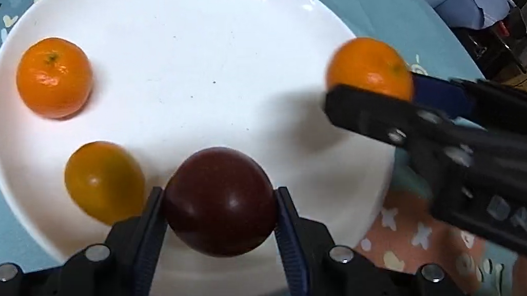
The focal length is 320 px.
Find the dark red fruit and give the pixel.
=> 220,201
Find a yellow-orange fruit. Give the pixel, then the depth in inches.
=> 104,179, 5 inches
